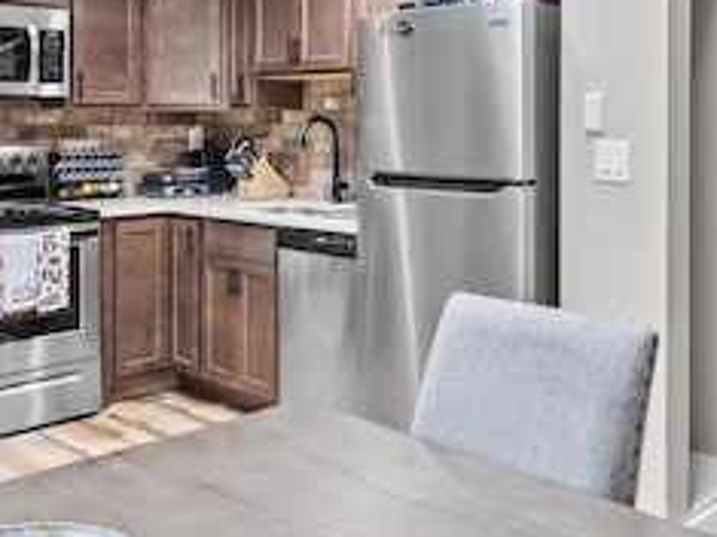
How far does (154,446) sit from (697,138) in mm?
2128

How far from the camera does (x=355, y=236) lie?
3656 millimetres

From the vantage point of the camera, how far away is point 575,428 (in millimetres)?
1611

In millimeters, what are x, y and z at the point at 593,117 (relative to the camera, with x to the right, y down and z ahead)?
(667, -426, 2718)

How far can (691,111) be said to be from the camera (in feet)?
9.47

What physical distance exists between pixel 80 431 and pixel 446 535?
3218 mm

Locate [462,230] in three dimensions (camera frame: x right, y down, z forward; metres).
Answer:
(0.33, -0.12, 3.06)

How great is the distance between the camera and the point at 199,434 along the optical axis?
1.71m

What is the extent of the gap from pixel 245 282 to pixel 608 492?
284cm

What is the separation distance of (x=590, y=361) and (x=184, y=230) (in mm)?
3173

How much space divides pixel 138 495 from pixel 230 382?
2918 mm

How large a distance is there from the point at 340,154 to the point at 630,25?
2259 millimetres

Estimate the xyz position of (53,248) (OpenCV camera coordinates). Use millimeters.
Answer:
(-1204, -100, 4217)

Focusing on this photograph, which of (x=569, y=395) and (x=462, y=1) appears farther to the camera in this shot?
(x=462, y=1)

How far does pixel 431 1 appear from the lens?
328cm

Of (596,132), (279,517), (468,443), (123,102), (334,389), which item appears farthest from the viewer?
(123,102)

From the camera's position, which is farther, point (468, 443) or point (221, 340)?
point (221, 340)

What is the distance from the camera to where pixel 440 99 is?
3.07m

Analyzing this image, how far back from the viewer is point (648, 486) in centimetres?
274

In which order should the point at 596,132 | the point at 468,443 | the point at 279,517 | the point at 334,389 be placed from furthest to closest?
the point at 334,389
the point at 596,132
the point at 468,443
the point at 279,517

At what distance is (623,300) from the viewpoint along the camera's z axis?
2.72 metres

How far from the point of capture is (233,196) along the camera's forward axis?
5079 millimetres

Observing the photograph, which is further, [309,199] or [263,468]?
[309,199]
